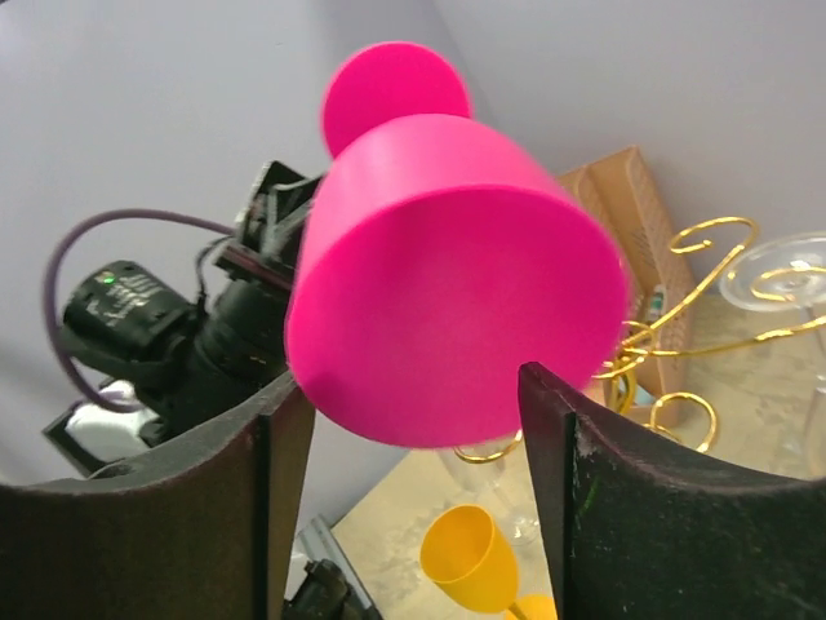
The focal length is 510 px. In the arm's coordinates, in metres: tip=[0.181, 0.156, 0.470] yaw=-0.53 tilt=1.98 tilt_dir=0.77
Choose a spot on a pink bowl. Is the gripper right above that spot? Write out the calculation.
Pink bowl: at (452, 265)
Going straight down, the gripper lands at: (417, 370)
Error right in the image ≈ 0.028 m
Error up in the image ≈ -0.021 m, ignoring height (the point only appears above the landing spot because of the viewpoint)
Image right, in the arm's axes = (cos(yaw), sin(yaw)) = (cos(-0.53), sin(-0.53)) = (0.863, -0.506)
Image up, in the arm's axes = (-sin(yaw), cos(yaw)) = (0.506, 0.863)
Move = error right × image right + error up × image up = 0.028 × (0.863, -0.506) + (-0.021) × (0.506, 0.863) = (0.014, -0.032) m
Target = tip + move = (0.181, 0.156) + (0.014, -0.032) = (0.195, 0.124) m
Distance to move = √(0.014² + (-0.032)²) = 0.035 m
Lined up (within 0.02 m)? 0.035 ≥ 0.02, so no
